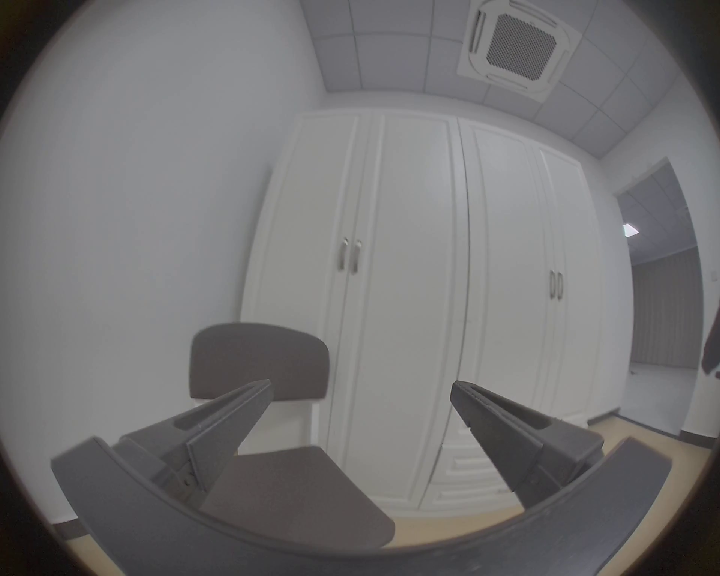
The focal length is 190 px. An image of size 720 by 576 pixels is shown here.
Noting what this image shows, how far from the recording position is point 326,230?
667 mm

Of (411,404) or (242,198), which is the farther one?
(242,198)

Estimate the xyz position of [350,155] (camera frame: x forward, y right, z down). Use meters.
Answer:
(0.695, -0.035, -0.543)

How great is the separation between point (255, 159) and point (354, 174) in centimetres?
58.4

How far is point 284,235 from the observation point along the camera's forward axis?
685 mm

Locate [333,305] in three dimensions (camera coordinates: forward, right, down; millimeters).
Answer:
(633, -84, 56)

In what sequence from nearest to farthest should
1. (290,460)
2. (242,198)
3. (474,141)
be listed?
1. (290,460)
2. (474,141)
3. (242,198)

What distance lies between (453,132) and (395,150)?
11.62 inches

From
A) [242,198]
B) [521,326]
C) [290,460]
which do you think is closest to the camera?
[290,460]

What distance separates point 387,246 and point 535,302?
584 millimetres

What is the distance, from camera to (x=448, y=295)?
59.4 cm

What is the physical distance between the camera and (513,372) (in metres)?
0.534

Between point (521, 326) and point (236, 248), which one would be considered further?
point (236, 248)

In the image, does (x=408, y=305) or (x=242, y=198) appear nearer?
(x=408, y=305)

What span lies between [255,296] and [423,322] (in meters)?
0.598

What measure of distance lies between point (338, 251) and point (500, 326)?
61.1 centimetres

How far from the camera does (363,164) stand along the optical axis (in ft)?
2.240

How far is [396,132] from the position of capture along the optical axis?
27.05 inches

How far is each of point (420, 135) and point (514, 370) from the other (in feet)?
3.251

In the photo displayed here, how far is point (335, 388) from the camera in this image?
0.599 metres

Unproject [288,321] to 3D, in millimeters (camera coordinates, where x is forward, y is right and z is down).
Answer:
(645, -243, 115)

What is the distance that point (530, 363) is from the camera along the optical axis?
0.529 metres

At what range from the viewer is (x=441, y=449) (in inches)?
20.56
